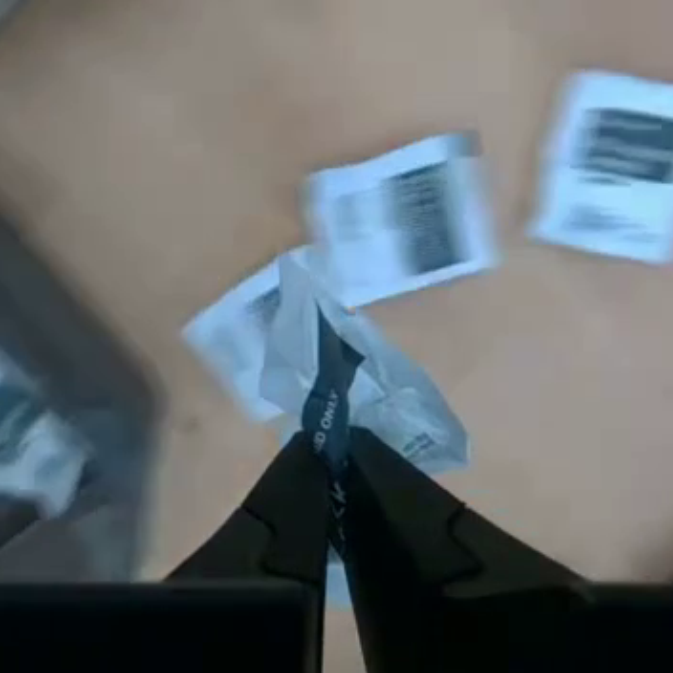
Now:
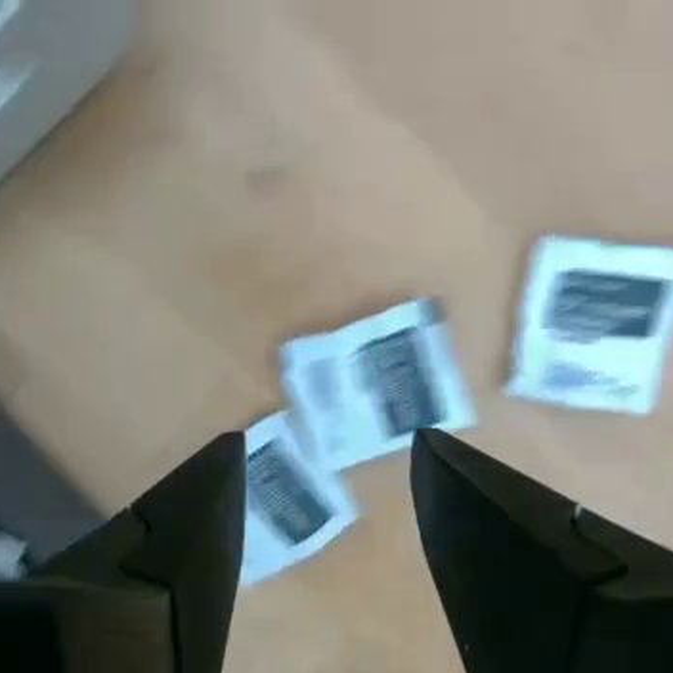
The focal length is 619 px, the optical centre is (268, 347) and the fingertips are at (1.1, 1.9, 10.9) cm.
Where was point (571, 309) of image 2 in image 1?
[601, 149]
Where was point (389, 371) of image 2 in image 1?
[416, 207]
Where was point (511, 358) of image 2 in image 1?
[538, 197]
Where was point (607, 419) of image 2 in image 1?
[625, 266]
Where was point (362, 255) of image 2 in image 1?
[397, 89]
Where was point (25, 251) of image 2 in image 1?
[48, 72]
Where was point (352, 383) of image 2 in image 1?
[379, 217]
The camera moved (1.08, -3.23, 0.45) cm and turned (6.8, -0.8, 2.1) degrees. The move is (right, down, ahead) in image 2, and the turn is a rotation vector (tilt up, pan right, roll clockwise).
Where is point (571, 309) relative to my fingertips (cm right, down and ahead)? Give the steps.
Match in image 1: (601, 149)
Lens distortion: small
With the camera's turn undone = (601, 149) rotated by (-6.8, 0.8, -2.1) degrees = (596, 214)
Disparity in y = 214 − 309 = -95 px
Pixels from centre = 214 − 347 = -133 px
Depth = (focal length × move down − pixels from centre × move ahead) / disparity = (619 × (-3.23) − (-133) × 0.45) / (-95) = (-1999.37 − (-59.85)) / (-95) = -1939.52 / (-95) = 20.4 cm
Right of the camera = (x − centre x) × depth / focal length = (571 − 268) × 20.4 / 619 = 10.0 cm
Down from the camera = (y − centre y) × depth / focal length = (309 − 347) × 20.4 / 619 = -1.3 cm
From the fingertips = (right, down, depth) − fingertips = (10.0, -1.3, 20.4) − (1.1, 1.9, 10.9) = (8.9, -3.2, 9.5) cm
Is that point where the fingertips would close? no
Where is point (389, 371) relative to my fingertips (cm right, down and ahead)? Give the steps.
Match in image 1: (416, 207)
Lens distortion: small
With the camera's turn undone = (416, 207) rotated by (-6.8, 0.8, -2.1) degrees = (418, 277)
Disparity in y = 277 − 371 = -94 px
Pixels from centre = 277 − 347 = -70 px
Depth = (focal length × move down − pixels from centre × move ahead) / disparity = (619 × (-3.23) − (-70) × 0.45) / (-94) = (-1999.37 − (-31.5)) / (-94) = -1967.87 / (-94) = 20.9 cm
Right of the camera = (x − centre x) × depth / focal length = (389 − 268) × 20.9 / 619 = 4.1 cm
Down from the camera = (y − centre y) × depth / focal length = (371 − 347) × 20.9 / 619 = 0.8 cm
From the fingertips = (right, down, depth) − fingertips = (4.1, 0.8, 20.9) − (1.1, 1.9, 10.9) = (3.0, -1.1, 10.0) cm
Is that point where the fingertips would close? no
